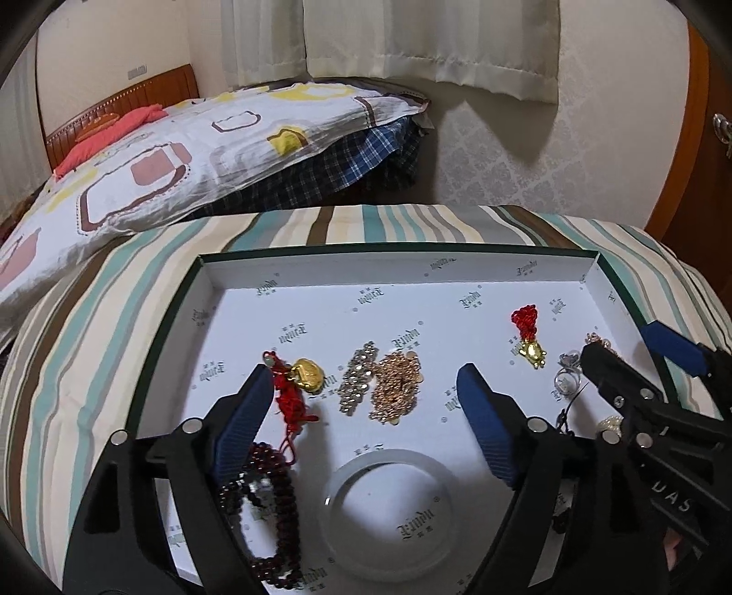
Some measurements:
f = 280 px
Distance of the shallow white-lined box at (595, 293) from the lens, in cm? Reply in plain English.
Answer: From the lens, the shallow white-lined box at (595, 293) is about 18.5 centimeters away.
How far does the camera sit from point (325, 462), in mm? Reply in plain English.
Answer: The distance from the camera to point (325, 462) is 121 millimeters.
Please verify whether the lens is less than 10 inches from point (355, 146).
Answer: nope
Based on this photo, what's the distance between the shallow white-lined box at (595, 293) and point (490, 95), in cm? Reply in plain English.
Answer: The actual distance between the shallow white-lined box at (595, 293) and point (490, 95) is close to 65.2 centimeters.
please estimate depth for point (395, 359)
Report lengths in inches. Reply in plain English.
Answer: The range from the camera to point (395, 359) is 6.3 inches.
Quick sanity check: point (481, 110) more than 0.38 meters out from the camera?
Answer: yep
